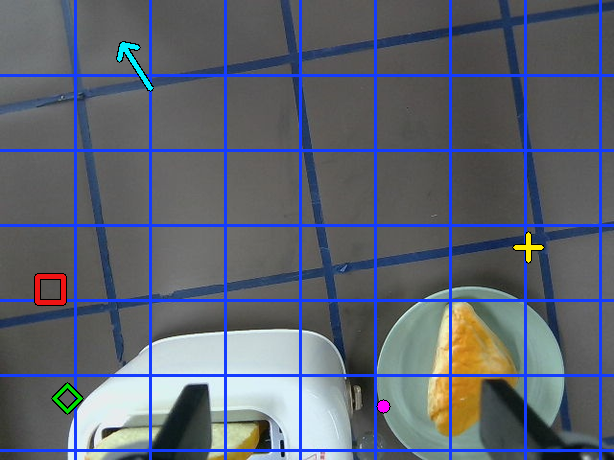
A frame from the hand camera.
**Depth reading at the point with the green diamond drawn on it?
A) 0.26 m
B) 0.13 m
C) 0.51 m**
C

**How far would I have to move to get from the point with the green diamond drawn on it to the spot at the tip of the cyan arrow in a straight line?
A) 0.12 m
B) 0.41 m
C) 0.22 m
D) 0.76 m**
B

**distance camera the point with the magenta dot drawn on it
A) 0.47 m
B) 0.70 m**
A

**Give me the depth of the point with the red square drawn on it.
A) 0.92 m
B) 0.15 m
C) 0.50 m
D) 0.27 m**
C

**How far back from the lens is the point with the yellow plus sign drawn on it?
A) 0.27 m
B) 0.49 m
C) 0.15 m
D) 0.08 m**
B

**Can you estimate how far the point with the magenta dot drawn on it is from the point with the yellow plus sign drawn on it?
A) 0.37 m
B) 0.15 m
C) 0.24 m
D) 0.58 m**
C

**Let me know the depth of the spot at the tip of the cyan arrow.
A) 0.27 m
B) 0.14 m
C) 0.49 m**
C

